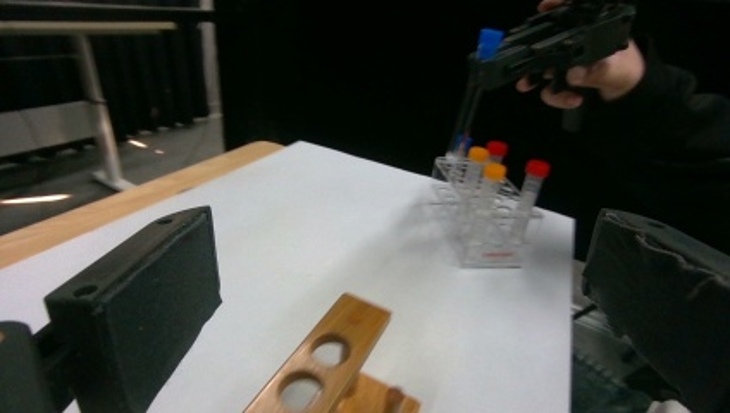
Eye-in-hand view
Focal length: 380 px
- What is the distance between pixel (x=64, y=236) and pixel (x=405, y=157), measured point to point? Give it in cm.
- 103.8 cm.
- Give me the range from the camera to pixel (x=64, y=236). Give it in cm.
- 43.7 cm.
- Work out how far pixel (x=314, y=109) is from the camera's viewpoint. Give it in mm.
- 1437 mm.
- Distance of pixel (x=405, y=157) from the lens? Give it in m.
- 1.323 m.
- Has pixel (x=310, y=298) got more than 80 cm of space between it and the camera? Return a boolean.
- False
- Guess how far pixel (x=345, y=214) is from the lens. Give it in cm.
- 51.1 cm.
